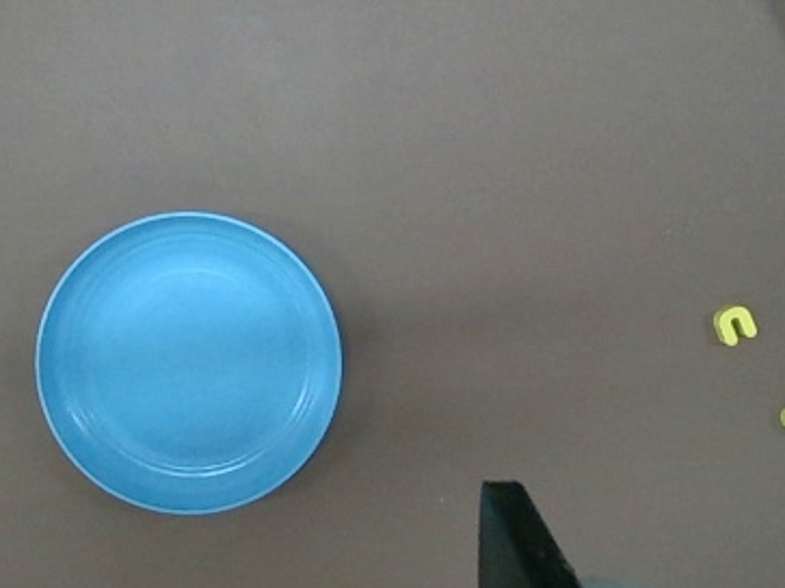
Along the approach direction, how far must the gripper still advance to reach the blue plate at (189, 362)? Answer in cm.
39.1 cm
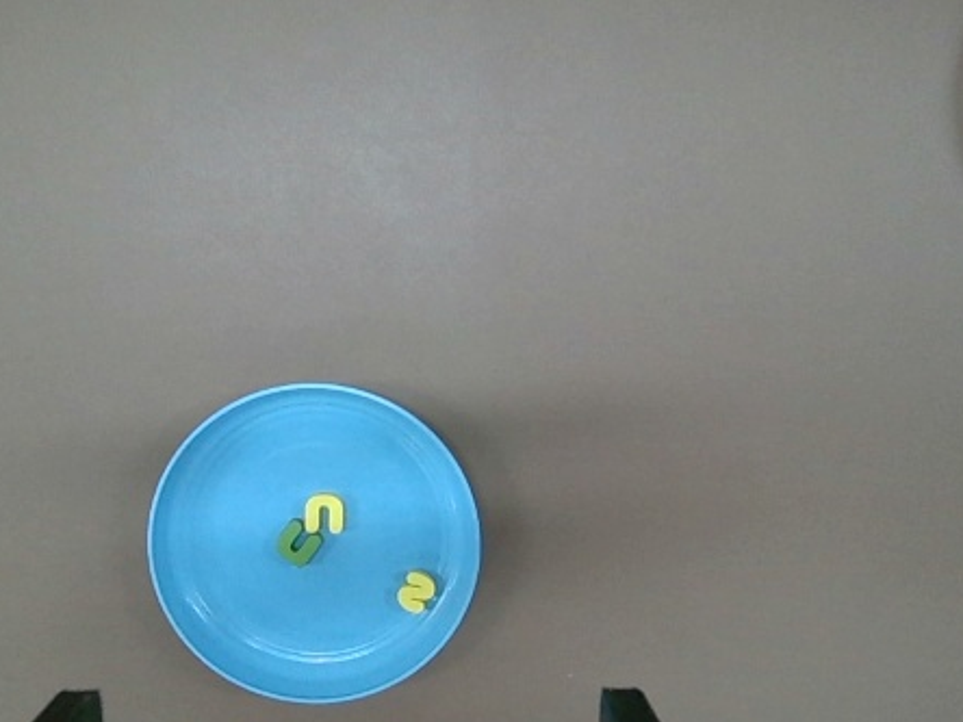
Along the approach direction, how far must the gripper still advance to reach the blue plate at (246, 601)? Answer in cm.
35.3 cm
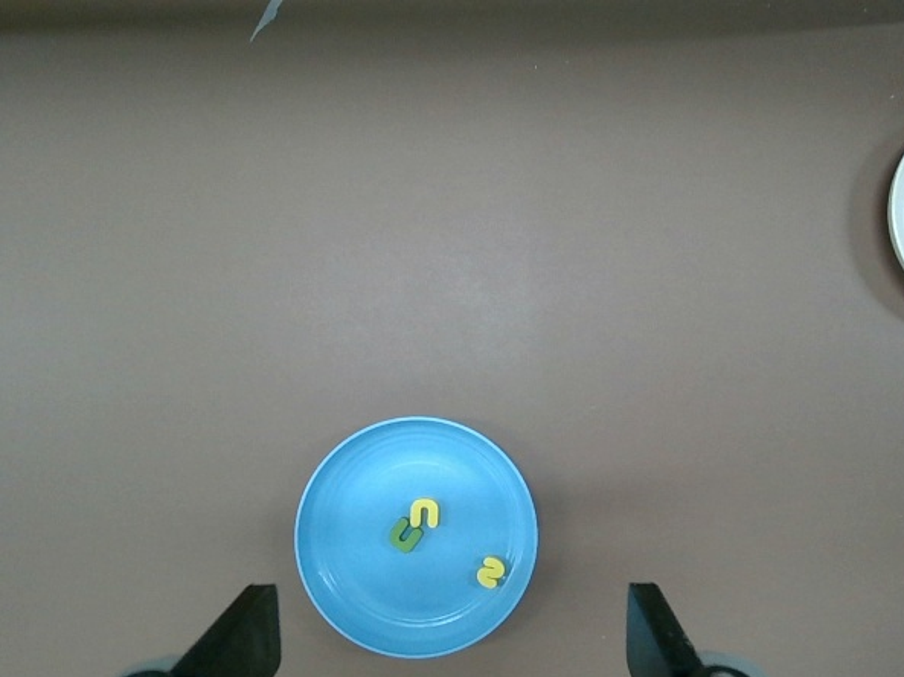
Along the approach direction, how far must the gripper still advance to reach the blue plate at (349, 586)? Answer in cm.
32.2 cm
